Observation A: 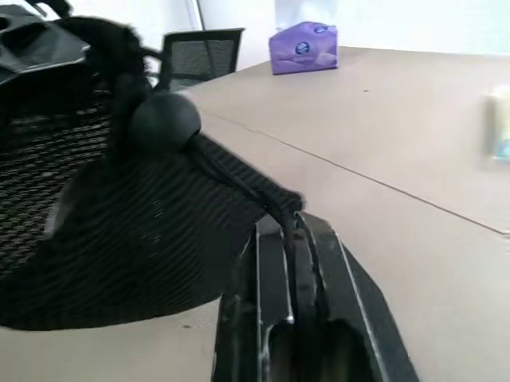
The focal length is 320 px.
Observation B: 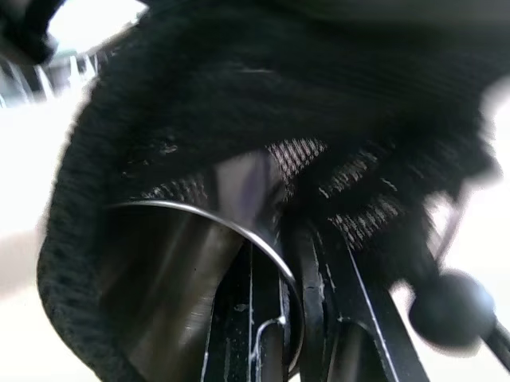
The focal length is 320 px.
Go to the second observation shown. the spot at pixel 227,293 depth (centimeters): 6.3
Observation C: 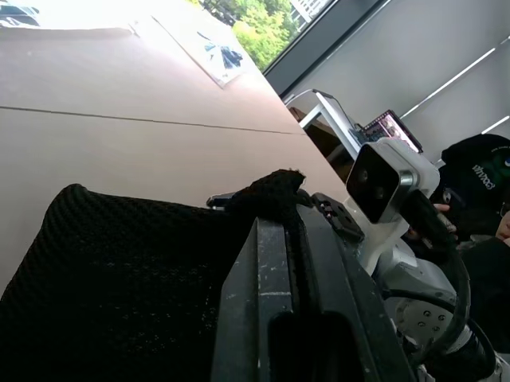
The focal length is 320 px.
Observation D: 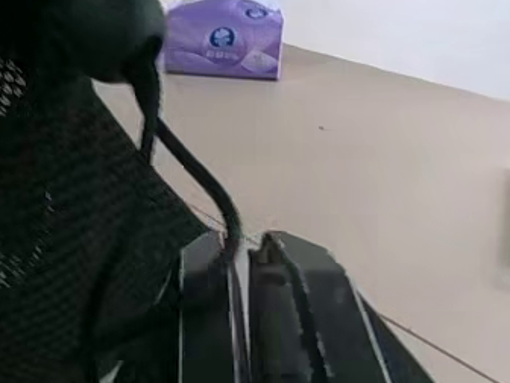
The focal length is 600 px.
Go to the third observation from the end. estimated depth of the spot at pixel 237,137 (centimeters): 6.5
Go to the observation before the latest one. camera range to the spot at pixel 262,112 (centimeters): 62.5
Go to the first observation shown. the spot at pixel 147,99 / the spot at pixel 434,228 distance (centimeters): 20.4
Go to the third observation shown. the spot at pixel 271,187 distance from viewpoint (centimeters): 9.4
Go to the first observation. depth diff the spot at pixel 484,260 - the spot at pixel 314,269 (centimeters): 11.7
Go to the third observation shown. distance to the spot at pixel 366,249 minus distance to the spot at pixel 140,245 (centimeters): 8.7
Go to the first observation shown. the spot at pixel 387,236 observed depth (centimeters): 21.3
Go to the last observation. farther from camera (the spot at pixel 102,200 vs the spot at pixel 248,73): spot at pixel 248,73
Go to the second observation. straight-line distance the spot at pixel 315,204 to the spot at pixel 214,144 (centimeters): 3.8
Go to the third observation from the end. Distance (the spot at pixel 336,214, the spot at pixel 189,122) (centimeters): 4.9
